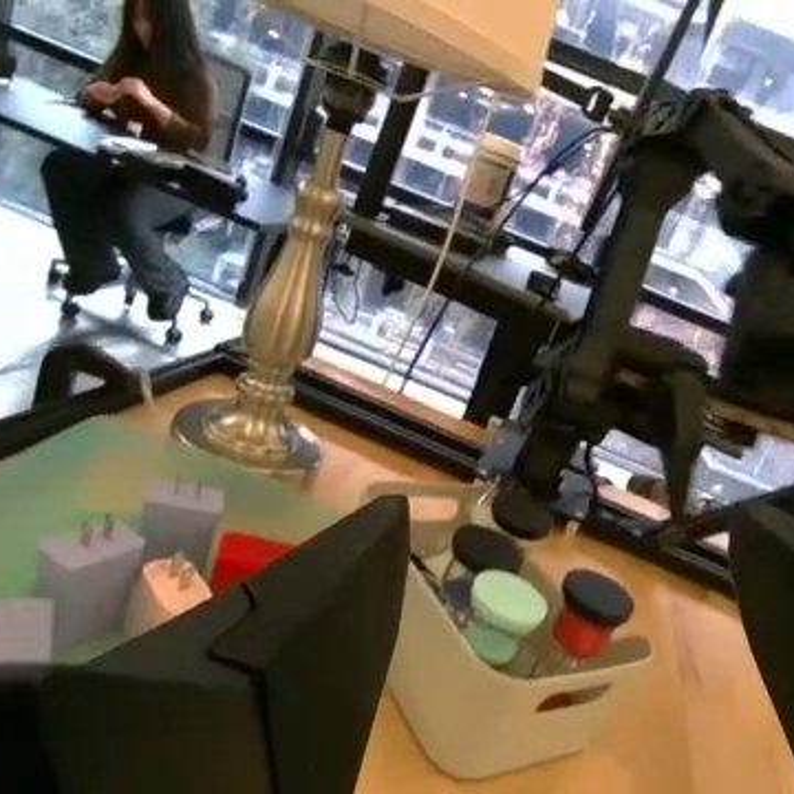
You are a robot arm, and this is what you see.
<question>How far do I shift left or right to line up with the pale blue-grey block @ <16, 642> (centimetres)? Leave out the unit. Use signs: + is left.</question>
<answer>22.4</answer>
<question>How far do I shift left or right to line up with the red block @ <241, 550> (centimetres)? Leave out the unit. Positive means left.</question>
<answer>16.2</answer>
<question>How far do I shift left or right to line up with the blue-grey plug block @ <89, 561> (centimetres)? Leave out the unit. Positive means left.</question>
<answer>22.0</answer>
<question>Determine the axial distance between the fingertips and the blue-grey plug block @ <89, 561>. (Unit: centimetres) Leave out the unit.</question>
<answer>21.5</answer>
<question>Camera-to-pale blue-grey block @ <16, 642> range (centimetres)? Leave out the unit.</question>
<answer>31.2</answer>
<question>In the end effector frame, what up/down move lines me up with the blue-grey plug block @ <89, 561> (centimetres)? Leave out the unit. Count up as positive.</question>
<answer>-14.3</answer>
<question>in gripper frame, up/down to the red block @ <241, 550> (centimetres)? Leave out the unit. Positive means up.</question>
<answer>-16.6</answer>
